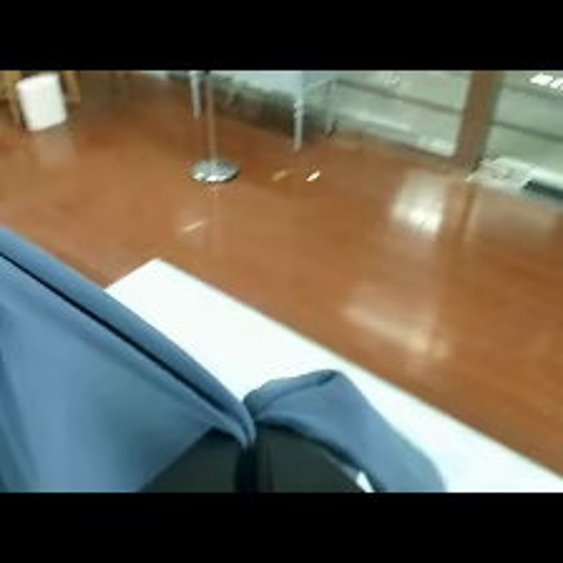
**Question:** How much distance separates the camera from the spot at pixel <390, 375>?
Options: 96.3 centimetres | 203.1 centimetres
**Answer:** 96.3 centimetres

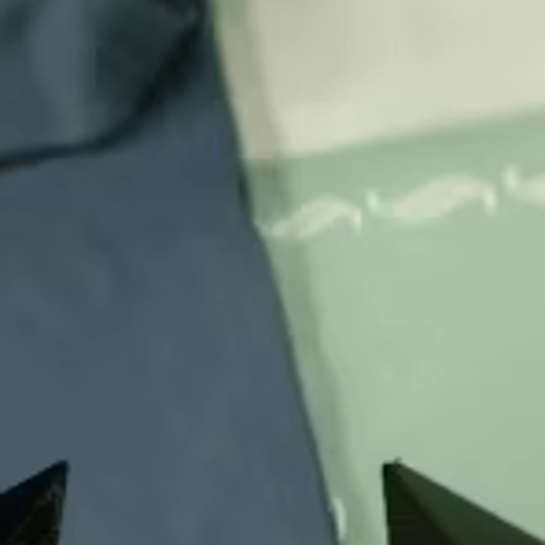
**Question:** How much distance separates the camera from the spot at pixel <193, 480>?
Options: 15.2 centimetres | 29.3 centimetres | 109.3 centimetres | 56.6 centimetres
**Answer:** 29.3 centimetres

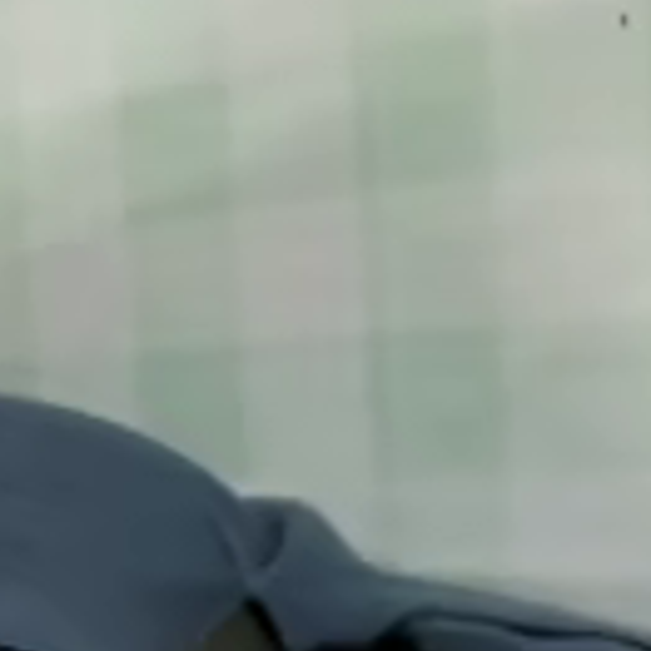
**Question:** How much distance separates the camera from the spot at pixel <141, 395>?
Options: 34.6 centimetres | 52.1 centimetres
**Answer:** 34.6 centimetres

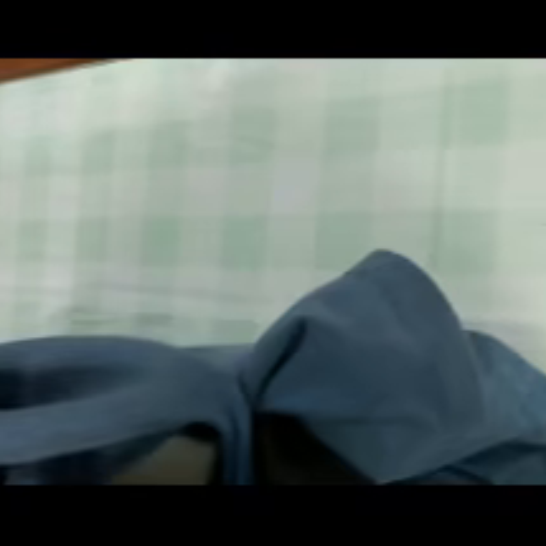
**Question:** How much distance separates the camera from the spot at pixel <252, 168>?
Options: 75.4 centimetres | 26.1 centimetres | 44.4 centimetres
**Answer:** 44.4 centimetres

